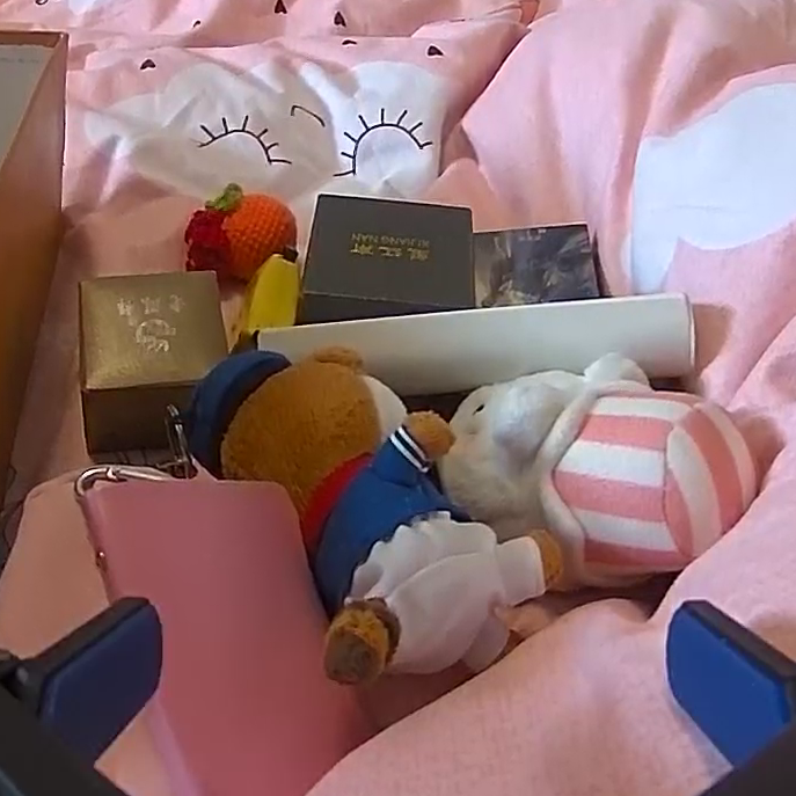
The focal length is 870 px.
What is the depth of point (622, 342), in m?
0.30
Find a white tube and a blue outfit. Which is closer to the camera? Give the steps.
White tube: at (491, 336), depth ≈ 30.7 cm
Blue outfit: at (379, 526), depth ≈ 24.4 cm
Depths: 24.4 < 30.7
Closer to the camera: blue outfit
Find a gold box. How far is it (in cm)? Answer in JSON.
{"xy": [150, 364], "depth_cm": 32.1}
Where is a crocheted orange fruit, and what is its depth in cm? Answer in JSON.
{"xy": [247, 232], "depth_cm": 40.0}
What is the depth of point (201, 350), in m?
0.33
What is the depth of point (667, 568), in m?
0.25
